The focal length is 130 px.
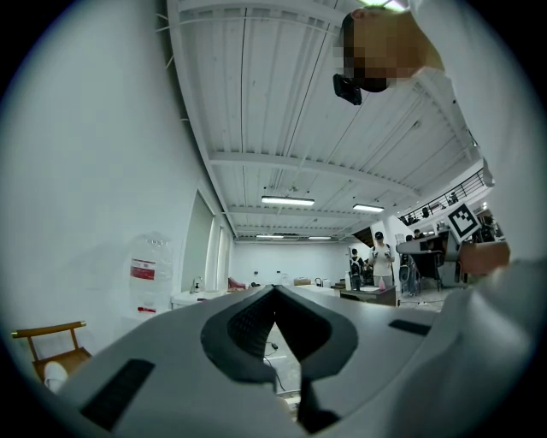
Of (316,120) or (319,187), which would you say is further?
(319,187)

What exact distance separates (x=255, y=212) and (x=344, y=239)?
13.970 ft

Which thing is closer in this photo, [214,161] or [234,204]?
[214,161]

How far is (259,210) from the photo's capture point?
12.812 ft

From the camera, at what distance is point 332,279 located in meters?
4.830

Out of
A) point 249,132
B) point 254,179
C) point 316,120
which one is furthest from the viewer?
point 254,179

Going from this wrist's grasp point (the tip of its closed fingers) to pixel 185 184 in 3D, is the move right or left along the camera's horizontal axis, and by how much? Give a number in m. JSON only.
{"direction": "left", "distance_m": 1.215}

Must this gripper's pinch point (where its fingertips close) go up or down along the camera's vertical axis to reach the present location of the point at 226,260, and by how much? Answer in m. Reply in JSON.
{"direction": "down", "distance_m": 1.479}

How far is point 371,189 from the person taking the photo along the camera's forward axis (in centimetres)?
294.4

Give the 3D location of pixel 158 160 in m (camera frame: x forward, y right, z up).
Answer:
(0.957, -1.117, 0.580)

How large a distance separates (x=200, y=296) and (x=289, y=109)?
2745mm

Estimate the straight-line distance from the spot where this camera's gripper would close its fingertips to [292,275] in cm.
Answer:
526.3

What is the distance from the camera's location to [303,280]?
4.827 metres

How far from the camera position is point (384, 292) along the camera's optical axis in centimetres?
127.7

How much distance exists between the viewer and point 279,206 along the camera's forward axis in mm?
3871

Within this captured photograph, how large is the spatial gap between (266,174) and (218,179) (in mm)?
1065

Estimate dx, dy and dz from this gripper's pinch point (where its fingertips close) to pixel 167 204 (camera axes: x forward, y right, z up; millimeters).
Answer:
(1072, -1160, 211)

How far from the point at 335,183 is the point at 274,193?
1.509 m

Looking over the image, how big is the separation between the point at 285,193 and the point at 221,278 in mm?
3505

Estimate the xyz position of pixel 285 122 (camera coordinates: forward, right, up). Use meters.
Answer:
(1.552, 0.179, 1.350)

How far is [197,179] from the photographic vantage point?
199.5 cm

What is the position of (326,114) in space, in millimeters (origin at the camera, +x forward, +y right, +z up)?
(1382, 727, 1422)

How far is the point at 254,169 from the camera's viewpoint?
2.446 metres

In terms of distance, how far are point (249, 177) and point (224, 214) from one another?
1.972 metres

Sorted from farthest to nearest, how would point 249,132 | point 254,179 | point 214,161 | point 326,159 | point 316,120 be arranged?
point 254,179 > point 326,159 > point 214,161 > point 249,132 > point 316,120

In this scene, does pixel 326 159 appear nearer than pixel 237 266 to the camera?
Yes

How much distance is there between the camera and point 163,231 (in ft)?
3.692
